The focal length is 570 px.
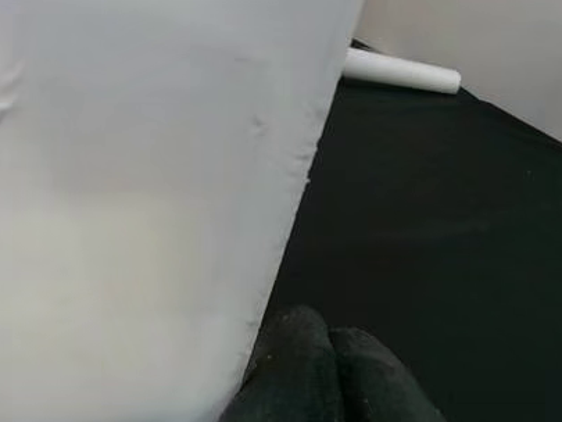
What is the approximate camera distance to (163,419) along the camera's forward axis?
7.4 centimetres

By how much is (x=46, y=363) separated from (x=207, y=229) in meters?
0.026

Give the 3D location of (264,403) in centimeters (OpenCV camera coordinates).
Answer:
(-0.2, 2.3, 6.5)

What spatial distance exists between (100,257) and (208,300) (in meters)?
0.014

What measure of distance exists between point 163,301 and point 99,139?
0.020m

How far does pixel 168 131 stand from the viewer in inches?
2.50

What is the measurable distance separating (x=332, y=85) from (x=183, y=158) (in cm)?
1.9

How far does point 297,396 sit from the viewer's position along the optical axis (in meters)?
0.065

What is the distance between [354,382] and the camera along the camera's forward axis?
0.226 feet

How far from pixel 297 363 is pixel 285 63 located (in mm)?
36

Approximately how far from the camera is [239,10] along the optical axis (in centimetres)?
6.2

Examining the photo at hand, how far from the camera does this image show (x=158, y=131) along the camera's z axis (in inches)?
2.49

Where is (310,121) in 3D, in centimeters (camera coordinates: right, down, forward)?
(0.3, -1.0, 6.6)

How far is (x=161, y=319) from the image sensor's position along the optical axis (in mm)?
69

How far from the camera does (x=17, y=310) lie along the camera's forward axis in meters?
0.065

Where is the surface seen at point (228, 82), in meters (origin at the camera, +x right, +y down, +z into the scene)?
(-0.006, -0.014, 0.064)

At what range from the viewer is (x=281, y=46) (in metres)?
0.064
